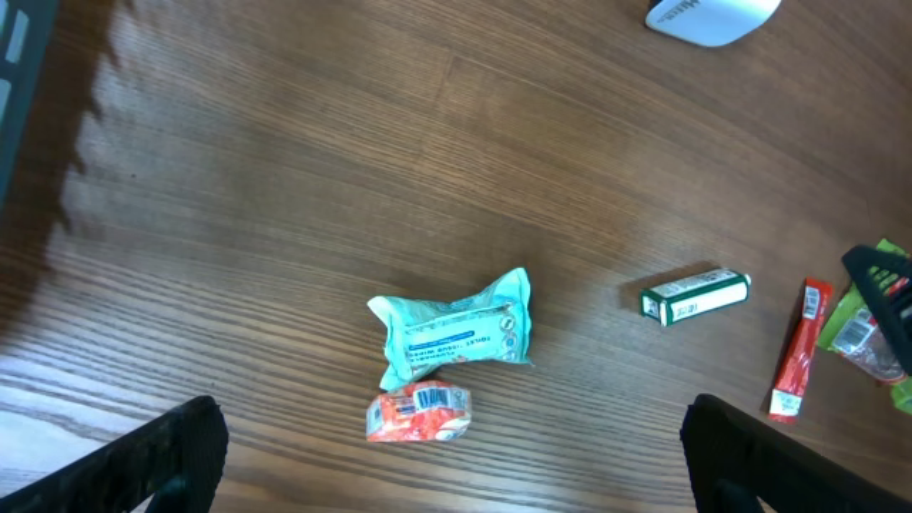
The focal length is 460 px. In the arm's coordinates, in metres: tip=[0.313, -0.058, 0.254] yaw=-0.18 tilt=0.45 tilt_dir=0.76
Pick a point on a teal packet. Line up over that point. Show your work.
Teal packet: pixel (473, 328)
Where the gripper would land: (360, 268)
Error right in the picture ~ 0.076 m
Error up in the picture ~ -0.040 m
Picture right, in the arm's axes = (cos(yaw), sin(yaw)) = (cos(-0.18), sin(-0.18)) = (0.984, -0.179)
Picture up, in the arm's axes = (-sin(yaw), cos(yaw)) = (0.179, 0.984)
Move = error right * picture right + error up * picture up = 0.076 * (0.984, -0.179) + (-0.040) * (0.179, 0.984) = (0.068, -0.053) m
Target = tip + move = (0.313, -0.058) + (0.068, -0.053) = (0.381, -0.111) m
Length of the move = sqrt(0.068**2 + (-0.053)**2) = 0.086 m
Lined up to begin with (within 0.02 m)? 0.086 >= 0.02, so no
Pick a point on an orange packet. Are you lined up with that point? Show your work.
Orange packet: pixel (416, 413)
Where the gripper would land: (360, 268)
Error right in the picture ~ 0.034 m
Error up in the picture ~ -0.099 m
Picture right, in the arm's axes = (cos(yaw), sin(yaw)) = (cos(-0.18), sin(-0.18)) = (0.984, -0.179)
Picture up, in the arm's axes = (-sin(yaw), cos(yaw)) = (0.179, 0.984)
Move = error right * picture right + error up * picture up = 0.034 * (0.984, -0.179) + (-0.099) * (0.179, 0.984) = (0.016, -0.104) m
Target = tip + move = (0.313, -0.058) + (0.016, -0.104) = (0.329, -0.162) m
Length of the move = sqrt(0.016**2 + (-0.104)**2) = 0.105 m
Lined up (within 0.02 m)? 0.105 >= 0.02, so no
